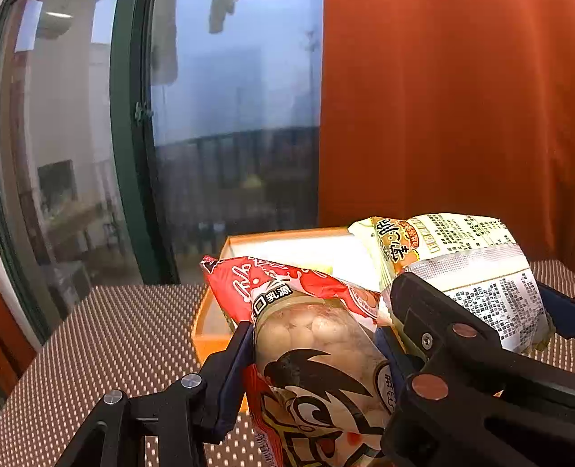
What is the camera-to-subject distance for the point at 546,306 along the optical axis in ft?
0.27

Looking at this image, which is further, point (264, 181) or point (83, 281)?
point (83, 281)

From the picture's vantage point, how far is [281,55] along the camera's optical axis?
1.601ft

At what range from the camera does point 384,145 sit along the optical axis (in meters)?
0.40

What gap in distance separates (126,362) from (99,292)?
0.26m

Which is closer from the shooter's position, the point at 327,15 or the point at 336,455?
the point at 336,455

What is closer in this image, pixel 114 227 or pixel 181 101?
pixel 181 101

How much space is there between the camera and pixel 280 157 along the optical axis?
0.58 metres

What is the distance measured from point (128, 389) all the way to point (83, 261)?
0.65m

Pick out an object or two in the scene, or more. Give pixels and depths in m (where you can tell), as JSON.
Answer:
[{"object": "green-framed glass door", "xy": [132, 124]}, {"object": "orange curtain", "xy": [446, 102], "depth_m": 0.358}, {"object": "orange box", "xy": [208, 327]}]

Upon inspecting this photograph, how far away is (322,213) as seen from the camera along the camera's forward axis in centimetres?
44.9

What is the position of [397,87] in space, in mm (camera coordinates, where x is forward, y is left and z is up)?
(356, -159, 224)

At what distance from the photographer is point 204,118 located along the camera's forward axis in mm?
554

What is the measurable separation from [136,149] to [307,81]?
1.276ft

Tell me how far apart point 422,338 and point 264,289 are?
0.06m

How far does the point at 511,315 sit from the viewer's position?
8.3 centimetres

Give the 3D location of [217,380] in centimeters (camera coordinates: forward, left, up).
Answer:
(7.1, 2.1, -4.2)

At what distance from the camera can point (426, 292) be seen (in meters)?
0.08
